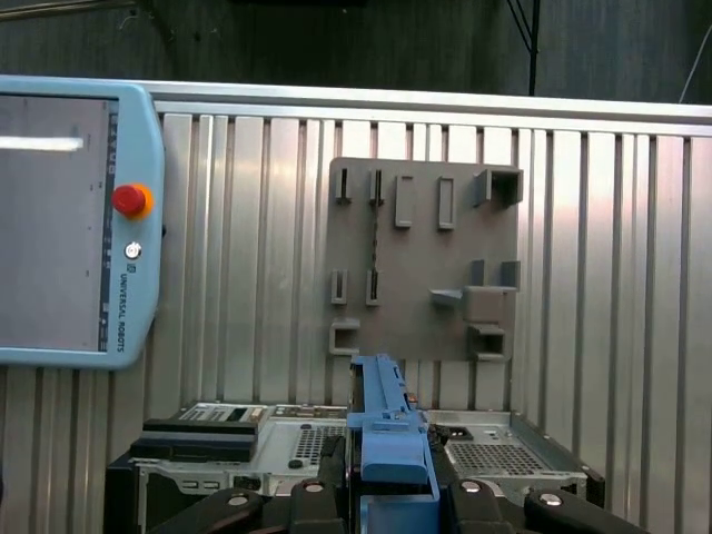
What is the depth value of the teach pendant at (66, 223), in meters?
0.446
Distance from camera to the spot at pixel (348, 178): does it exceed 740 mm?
No.
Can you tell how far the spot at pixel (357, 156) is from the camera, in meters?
0.486
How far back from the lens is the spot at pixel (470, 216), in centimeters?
48.1
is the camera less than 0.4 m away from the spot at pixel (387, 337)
No.
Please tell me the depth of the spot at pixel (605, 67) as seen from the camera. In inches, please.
52.6
